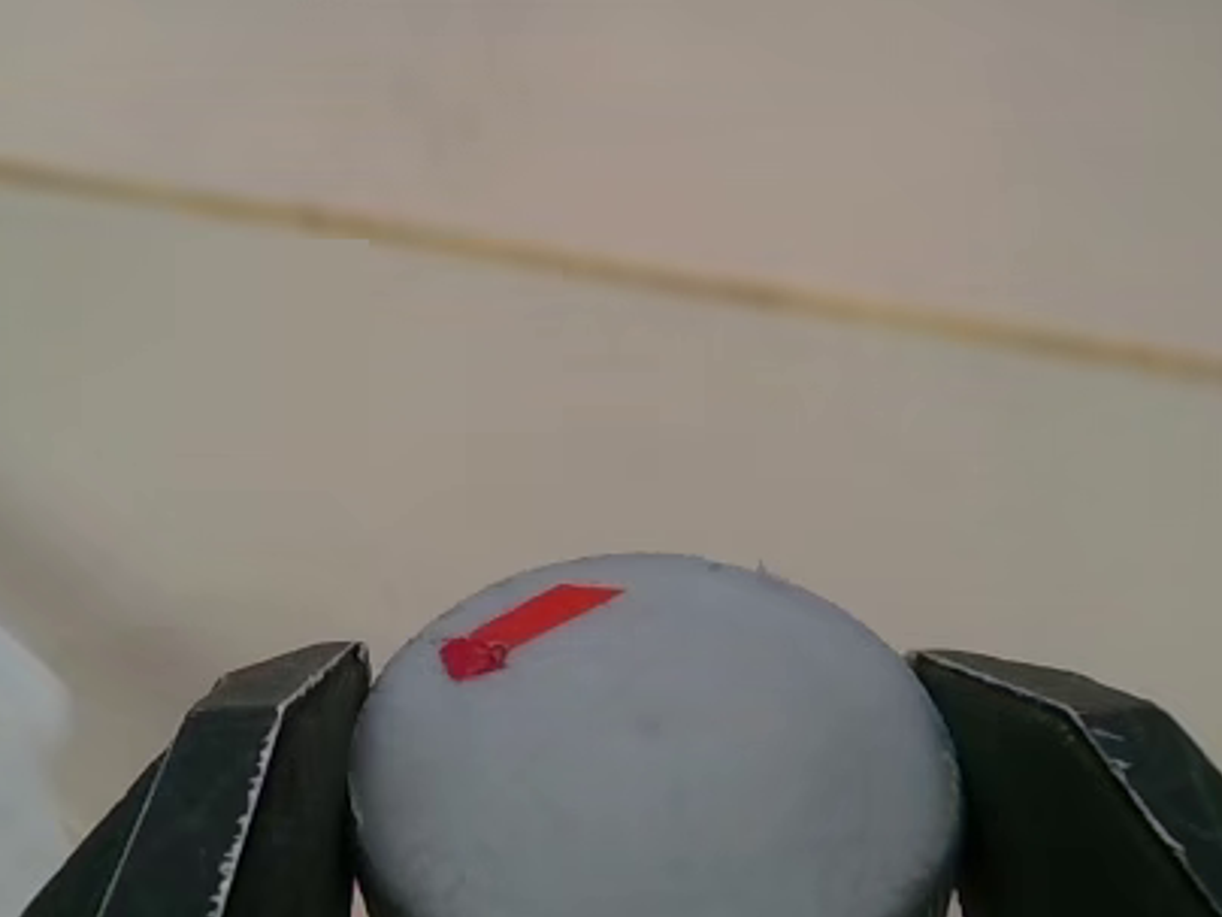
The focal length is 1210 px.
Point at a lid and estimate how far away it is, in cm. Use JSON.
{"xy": [651, 809], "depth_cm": 8.3}
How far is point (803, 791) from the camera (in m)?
0.08
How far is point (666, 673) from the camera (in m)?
0.09
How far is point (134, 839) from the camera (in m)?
0.07
